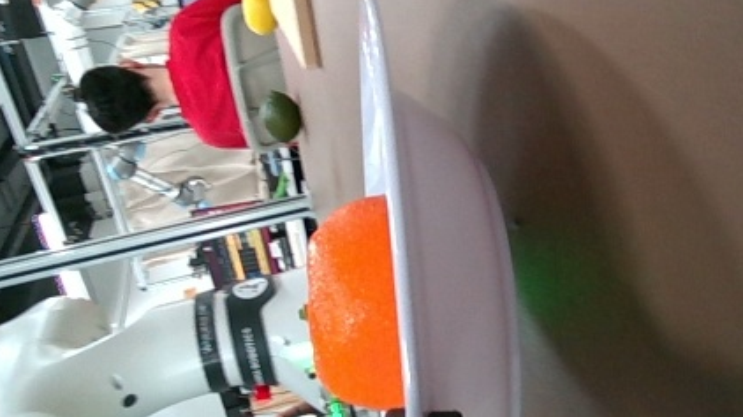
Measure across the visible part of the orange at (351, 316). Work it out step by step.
Physical span ~ 6.3 cm
Endpoints: (343, 207), (358, 405)
Span in the image = sqrt((358 - 343)**2 + (405 - 207)**2) = 199 px
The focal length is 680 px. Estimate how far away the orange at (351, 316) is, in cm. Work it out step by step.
Distance = focal length * physical span / span in the image = 680 * 6.3 / 199 = 21.5 cm
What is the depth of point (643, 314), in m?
0.174
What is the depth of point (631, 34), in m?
0.152
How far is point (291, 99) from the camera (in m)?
1.155
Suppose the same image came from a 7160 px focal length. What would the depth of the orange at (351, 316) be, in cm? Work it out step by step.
Distance = focal length * physical span / span in the image = 7160 * 6.3 / 199 = 226.7 cm
